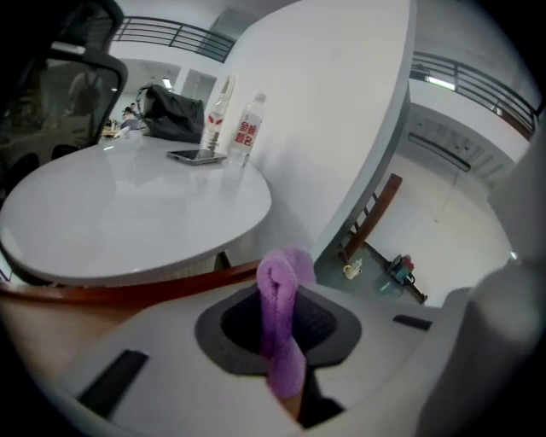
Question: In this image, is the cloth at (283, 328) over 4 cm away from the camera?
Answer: Yes

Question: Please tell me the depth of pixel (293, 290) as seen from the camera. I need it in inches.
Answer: 3.3 in.

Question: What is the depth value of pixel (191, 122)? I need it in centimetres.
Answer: 46.9 cm.

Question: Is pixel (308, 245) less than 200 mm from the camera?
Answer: No

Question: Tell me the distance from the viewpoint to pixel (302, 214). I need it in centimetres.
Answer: It's about 35.7 cm away.

